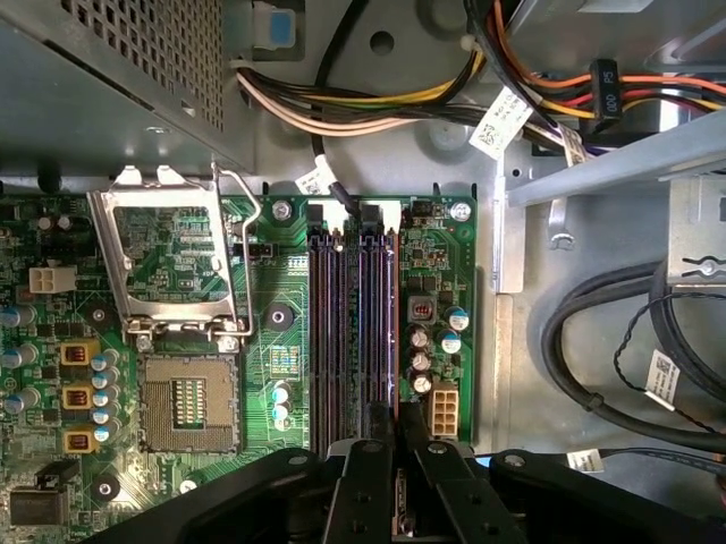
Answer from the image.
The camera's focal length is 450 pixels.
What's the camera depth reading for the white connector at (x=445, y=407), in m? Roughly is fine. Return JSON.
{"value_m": 0.18}
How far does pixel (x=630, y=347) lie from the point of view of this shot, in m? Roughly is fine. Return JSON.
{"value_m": 0.20}
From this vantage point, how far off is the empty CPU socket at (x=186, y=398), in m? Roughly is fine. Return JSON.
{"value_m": 0.19}
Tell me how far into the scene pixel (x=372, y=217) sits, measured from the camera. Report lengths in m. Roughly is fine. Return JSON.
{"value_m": 0.17}
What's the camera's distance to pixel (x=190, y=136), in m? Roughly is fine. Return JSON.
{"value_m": 0.12}
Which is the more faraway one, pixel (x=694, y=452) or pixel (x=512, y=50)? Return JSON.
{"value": "pixel (x=694, y=452)"}
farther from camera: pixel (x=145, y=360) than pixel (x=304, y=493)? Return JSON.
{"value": true}
